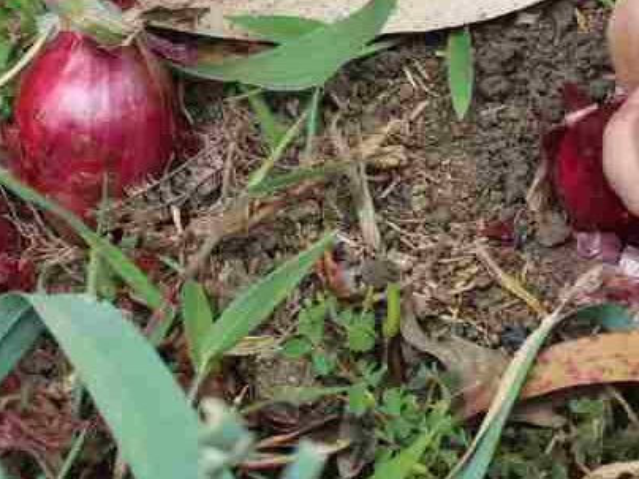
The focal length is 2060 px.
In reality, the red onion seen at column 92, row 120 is 64 mm wide.
